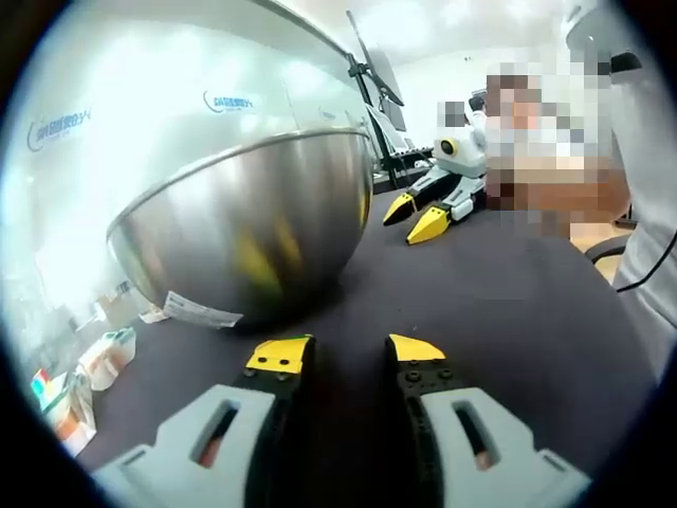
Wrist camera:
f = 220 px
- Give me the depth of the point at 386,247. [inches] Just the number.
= 11.3
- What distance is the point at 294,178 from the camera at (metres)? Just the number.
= 0.106
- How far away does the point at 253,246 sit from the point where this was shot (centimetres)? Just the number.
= 10.7
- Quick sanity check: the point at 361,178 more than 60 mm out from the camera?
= yep
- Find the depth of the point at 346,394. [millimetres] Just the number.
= 102
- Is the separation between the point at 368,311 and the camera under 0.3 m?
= yep
